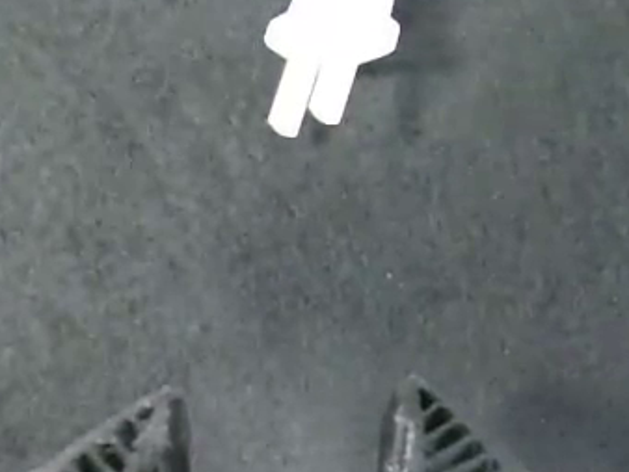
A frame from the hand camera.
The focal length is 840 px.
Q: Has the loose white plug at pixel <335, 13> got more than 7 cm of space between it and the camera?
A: Yes.
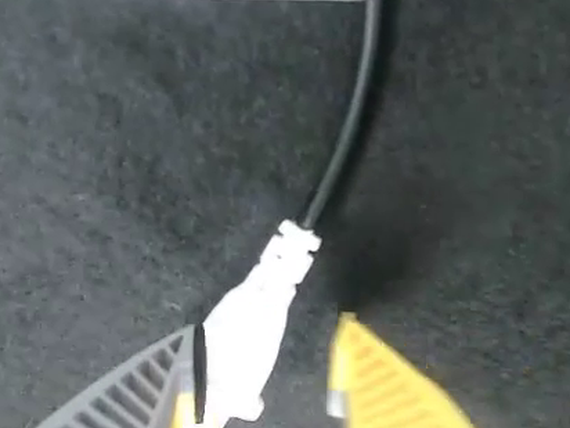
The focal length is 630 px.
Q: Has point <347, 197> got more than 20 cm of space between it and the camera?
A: No.
